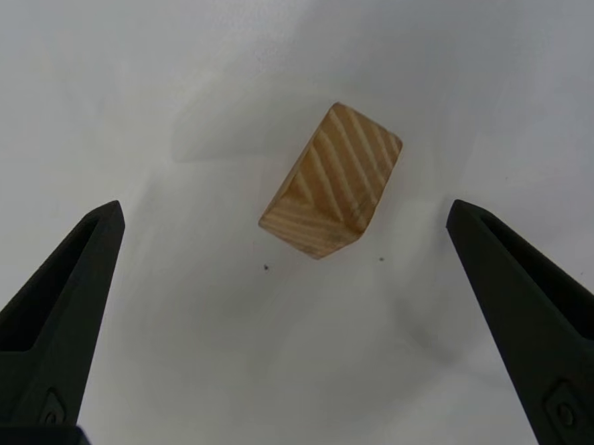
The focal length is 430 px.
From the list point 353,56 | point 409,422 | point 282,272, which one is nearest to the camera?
point 353,56

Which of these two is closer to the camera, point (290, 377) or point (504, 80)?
point (504, 80)

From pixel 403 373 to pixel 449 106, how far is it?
0.10 meters

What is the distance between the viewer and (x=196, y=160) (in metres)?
0.14

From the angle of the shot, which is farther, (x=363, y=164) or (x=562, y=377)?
(x=363, y=164)

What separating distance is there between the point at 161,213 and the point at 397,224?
80 millimetres

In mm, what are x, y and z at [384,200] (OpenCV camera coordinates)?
(27, -7, 141)

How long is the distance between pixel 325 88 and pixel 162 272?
87 mm

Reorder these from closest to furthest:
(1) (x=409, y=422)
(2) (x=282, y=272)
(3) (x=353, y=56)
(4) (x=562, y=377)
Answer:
(4) (x=562, y=377) < (3) (x=353, y=56) < (2) (x=282, y=272) < (1) (x=409, y=422)

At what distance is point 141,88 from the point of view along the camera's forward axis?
5.23 inches

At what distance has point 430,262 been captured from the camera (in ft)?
0.49

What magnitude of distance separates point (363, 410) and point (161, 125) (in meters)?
0.13

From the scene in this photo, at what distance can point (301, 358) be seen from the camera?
0.17 meters

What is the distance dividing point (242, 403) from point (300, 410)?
25mm

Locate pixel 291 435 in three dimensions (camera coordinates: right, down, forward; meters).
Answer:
(-0.003, 0.092, 0.183)

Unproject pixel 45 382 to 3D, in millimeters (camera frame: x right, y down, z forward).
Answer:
(-42, 27, 68)

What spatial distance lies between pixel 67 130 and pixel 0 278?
0.07 meters

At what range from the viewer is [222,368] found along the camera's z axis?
17.3 cm

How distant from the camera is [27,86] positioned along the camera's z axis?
13.5 centimetres

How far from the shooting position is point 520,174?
0.14 metres

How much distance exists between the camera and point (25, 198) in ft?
0.49

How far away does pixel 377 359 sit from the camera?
165mm
